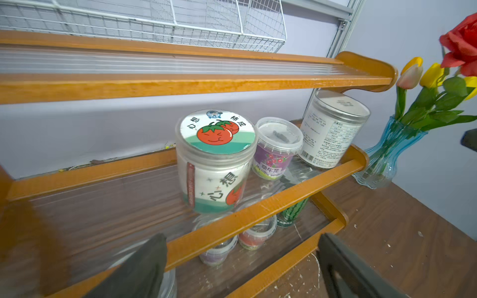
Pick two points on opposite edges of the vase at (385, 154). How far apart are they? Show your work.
Real size ≈ 19.0 cm
Opposite edges: (363, 185), (407, 126)
Size in the image = √((407 - 363)² + (185 - 126)²) = 74 px
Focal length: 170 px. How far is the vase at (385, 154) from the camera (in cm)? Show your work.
Depth = focal length × real size / size in the image = 170 × 19.0 / 74 = 43.6 cm
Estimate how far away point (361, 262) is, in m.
0.069
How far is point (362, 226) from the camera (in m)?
0.400
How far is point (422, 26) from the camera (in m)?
0.471
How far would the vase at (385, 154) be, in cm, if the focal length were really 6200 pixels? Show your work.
Depth = focal length × real size / size in the image = 6200 × 19.0 / 74 = 1591.9 cm
